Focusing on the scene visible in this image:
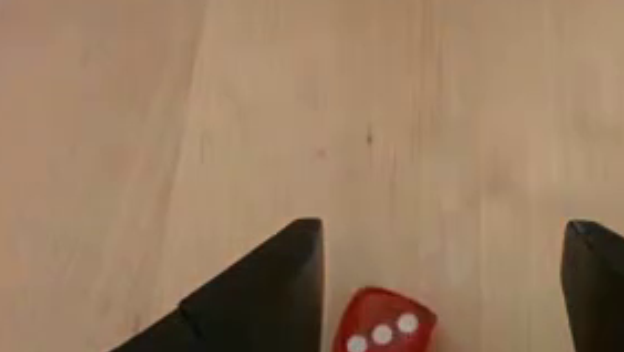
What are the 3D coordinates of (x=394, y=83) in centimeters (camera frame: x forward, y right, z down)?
(14.3, 1.7, -1.9)

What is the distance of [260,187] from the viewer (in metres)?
0.137

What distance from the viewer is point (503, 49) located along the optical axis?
143 millimetres

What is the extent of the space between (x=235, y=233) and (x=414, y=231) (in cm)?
3.3

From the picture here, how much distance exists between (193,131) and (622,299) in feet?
0.289

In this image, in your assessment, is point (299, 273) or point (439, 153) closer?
point (299, 273)

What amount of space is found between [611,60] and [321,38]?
0.059 metres

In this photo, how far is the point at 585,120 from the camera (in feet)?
0.444

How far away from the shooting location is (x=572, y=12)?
5.70 inches

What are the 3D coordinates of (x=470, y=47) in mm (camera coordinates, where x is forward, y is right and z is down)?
(144, 33, -26)

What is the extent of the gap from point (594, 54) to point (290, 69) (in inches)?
2.44

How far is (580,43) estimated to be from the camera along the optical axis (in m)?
0.142

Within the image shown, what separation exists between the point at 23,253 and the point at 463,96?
88 mm

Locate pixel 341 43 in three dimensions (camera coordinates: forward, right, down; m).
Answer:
(0.147, 0.006, -0.028)

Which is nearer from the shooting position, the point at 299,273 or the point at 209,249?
the point at 299,273

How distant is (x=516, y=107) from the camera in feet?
0.452

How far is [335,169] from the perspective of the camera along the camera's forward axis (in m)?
0.137

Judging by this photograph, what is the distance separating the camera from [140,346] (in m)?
0.069

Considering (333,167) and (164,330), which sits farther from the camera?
(333,167)

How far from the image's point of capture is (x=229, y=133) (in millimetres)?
142

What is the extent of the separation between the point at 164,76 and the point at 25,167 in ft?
0.104
